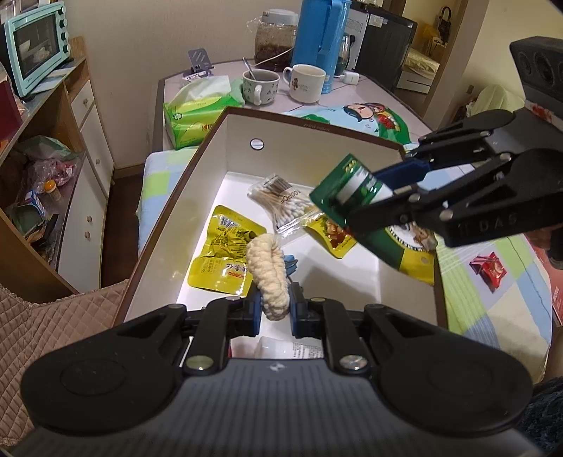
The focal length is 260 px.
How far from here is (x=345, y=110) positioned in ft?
1.619

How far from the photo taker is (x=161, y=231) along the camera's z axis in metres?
0.204

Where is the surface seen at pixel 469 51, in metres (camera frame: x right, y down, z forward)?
(1.535, -1.370, 1.303)

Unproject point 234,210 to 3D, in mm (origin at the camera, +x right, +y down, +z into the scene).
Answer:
(-54, -17, 333)

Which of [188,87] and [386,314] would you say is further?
[188,87]

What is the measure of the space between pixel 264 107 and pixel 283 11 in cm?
38.5

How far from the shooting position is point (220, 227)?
323 millimetres

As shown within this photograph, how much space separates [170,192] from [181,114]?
146mm

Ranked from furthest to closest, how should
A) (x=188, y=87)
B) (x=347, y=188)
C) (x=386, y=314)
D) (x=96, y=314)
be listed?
(x=96, y=314) → (x=188, y=87) → (x=347, y=188) → (x=386, y=314)

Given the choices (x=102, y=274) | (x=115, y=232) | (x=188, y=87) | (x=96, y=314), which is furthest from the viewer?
(x=115, y=232)

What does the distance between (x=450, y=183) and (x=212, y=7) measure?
49.37 inches

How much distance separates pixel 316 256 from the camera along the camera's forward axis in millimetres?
334

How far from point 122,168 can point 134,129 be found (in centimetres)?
26.2

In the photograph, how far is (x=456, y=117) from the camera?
1.800 meters

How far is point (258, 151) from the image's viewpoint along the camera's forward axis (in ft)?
1.218

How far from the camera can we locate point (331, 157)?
0.359 meters

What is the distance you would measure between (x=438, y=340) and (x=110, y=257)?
4.131 feet

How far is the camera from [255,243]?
0.152 m

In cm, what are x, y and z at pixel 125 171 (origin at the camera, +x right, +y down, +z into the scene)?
(-88.8, -30.6, 133.0)

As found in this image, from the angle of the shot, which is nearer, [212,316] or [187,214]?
[212,316]

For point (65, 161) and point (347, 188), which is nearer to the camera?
point (347, 188)

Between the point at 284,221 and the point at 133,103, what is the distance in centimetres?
121.3

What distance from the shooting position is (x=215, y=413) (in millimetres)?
43
